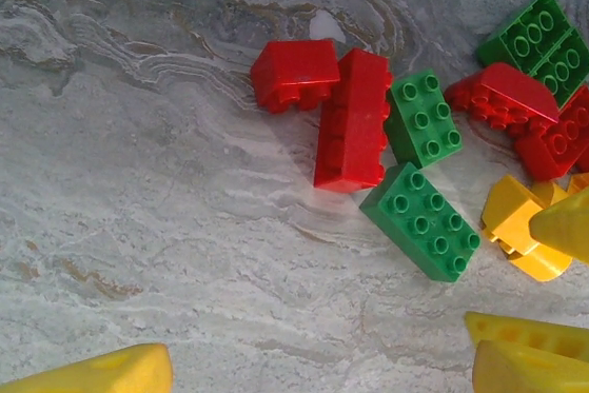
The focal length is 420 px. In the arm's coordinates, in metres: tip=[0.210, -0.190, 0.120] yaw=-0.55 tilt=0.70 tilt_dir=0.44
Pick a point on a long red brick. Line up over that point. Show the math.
Long red brick: pixel (351, 119)
Where the gripper would land: (222, 313)
Gap right in the image: about 0.049 m
Gap up in the image: about 0.088 m
Image right, in the arm's axes = (cos(yaw), sin(yaw)) = (cos(-0.55), sin(-0.55)) = (0.853, -0.523)
Image up, in the arm's axes = (-sin(yaw), cos(yaw)) = (0.523, 0.853)
Move = gap right * image right + gap up * image up = 0.049 * (0.853, -0.523) + 0.088 * (0.523, 0.853) = (0.088, 0.049) m
Target = tip + move = (0.210, -0.190) + (0.088, 0.049) = (0.298, -0.141) m
Distance to move = sqrt(0.088^2 + 0.049^2) = 0.101 m
Lined up already (within 0.02 m)? 0.101 >= 0.02, so no
